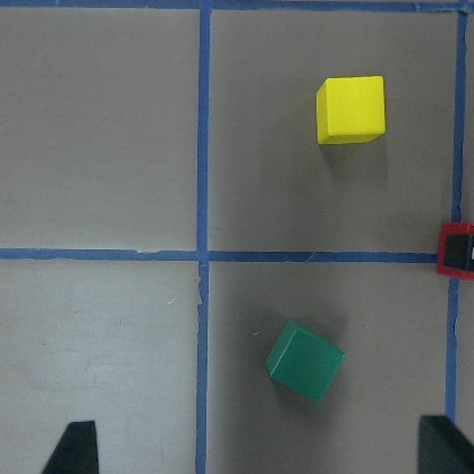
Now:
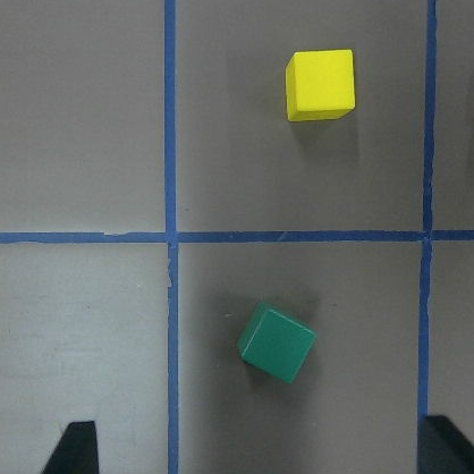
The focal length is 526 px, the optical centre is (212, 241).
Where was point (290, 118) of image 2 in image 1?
[321, 142]
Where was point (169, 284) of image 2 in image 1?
[199, 301]
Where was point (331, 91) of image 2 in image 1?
[362, 116]
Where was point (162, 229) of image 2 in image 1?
[193, 248]
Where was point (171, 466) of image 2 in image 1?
out of view
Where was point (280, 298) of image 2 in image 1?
[308, 318]
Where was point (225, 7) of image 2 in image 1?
[258, 34]
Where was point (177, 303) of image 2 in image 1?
[207, 320]
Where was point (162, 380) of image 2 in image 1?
[191, 396]
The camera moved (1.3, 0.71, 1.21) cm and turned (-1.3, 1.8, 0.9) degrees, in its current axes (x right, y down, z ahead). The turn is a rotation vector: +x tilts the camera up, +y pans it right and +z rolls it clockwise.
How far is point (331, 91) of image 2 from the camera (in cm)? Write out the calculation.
In image 1: (362, 116)
Lens distortion: small
Without the rotation = (362, 116) rotated by (1.3, -1.8, -0.9) degrees = (343, 102)
Disparity in x = 343 - 331 = 12 px
Pixels from centre = 343 - 212 = 131 px
Depth = (focal length · move right - pixels from centre · move ahead) / disparity = (526 · 1.3 - 131 · 1.21) / 12 = (683.8 - 158.51) / 12 = 525.29 / 12 = 43.8 cm
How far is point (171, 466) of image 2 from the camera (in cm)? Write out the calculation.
In image 1: out of view, so can't triangulate
Estimated depth ≈ 50.0 cm
